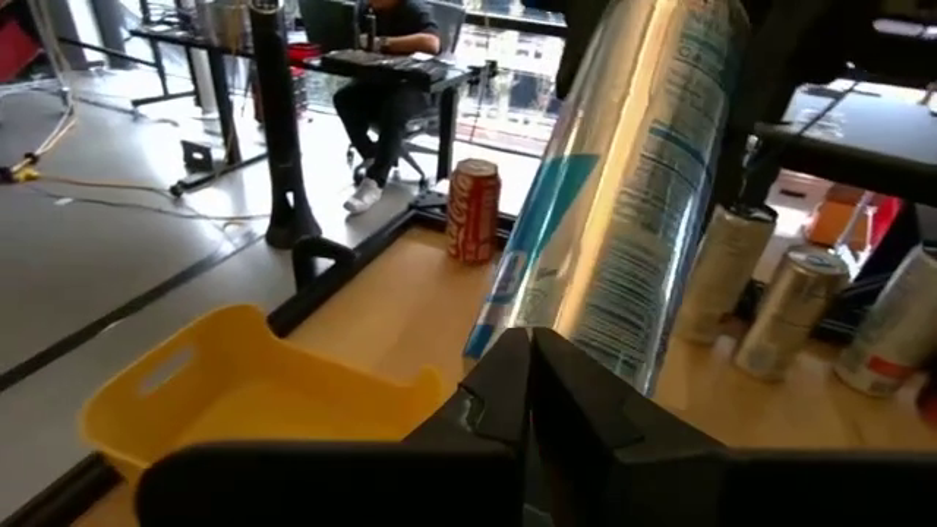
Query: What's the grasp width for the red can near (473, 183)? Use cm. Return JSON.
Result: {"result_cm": 6.2}
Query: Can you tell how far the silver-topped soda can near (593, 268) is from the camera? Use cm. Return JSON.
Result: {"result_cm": 11.8}
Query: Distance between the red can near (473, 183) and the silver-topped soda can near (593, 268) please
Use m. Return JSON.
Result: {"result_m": 0.460}
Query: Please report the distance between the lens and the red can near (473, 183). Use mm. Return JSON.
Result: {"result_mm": 565}
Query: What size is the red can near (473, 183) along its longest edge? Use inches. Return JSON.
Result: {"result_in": 5.2}
